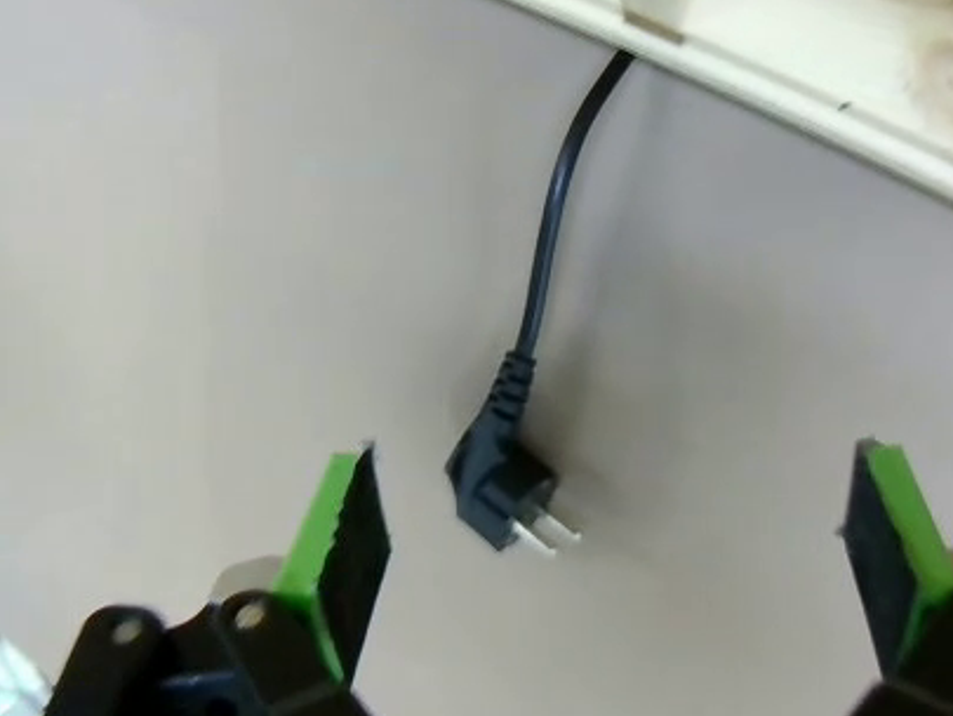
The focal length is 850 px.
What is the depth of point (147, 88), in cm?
33.9
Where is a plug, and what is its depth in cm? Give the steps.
Pixel: (502, 484)
Opposite edges: (447, 473), (532, 452)
Span in pixels = √((532 − 447)² + (473 − 452)²) = 88 px
True span ≈ 3.2 cm
Depth = focal length × true span / span in pixels = 850 × 3.2 / 88 = 30.9 cm
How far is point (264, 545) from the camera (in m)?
0.326
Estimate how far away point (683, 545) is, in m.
0.304
